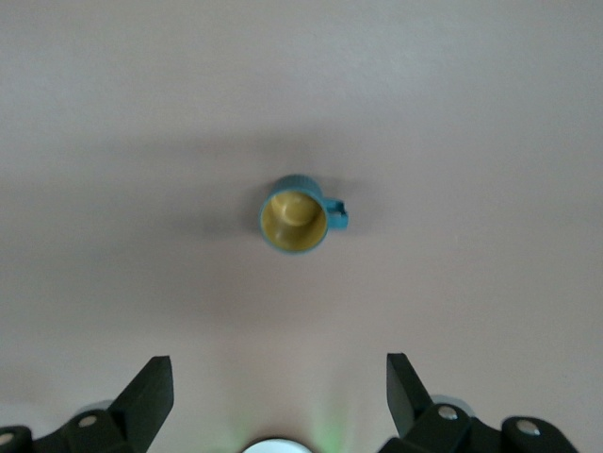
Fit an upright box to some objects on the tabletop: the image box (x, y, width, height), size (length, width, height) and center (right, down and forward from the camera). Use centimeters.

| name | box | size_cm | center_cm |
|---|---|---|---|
| blue mug | [259, 175, 90, 79] | [10.1, 9.8, 5.7] | [-0.3, -1.6, 49.6] |

